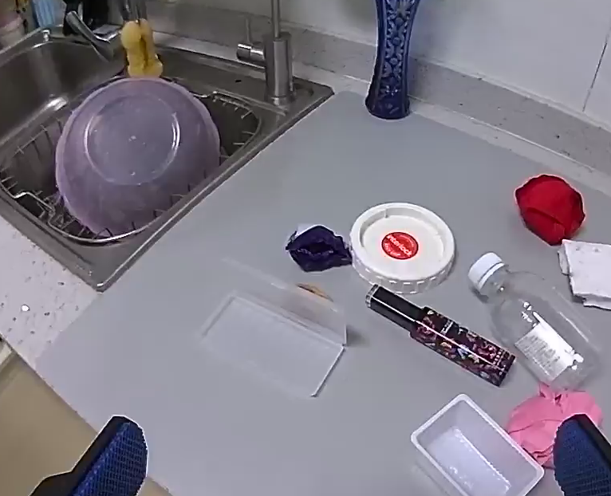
Please determine how far apart the spot at pixel x=213, y=430 and the purple bowl @ x=135, y=154 are. Report lengths in cm. Number only.
=> 31.3
Compare the blue vase @ x=392, y=46 with the white tray @ x=476, y=457: which one is closer to the camera?
=> white tray
Which of these two is further from the camera: the spot at pixel x=229, y=111, the spot at pixel x=525, y=486?
=> spot at pixel x=229, y=111
For this photo, is the purple bowl @ x=135, y=154 or the sink @ x=28, y=98 closer to the camera?
=> purple bowl
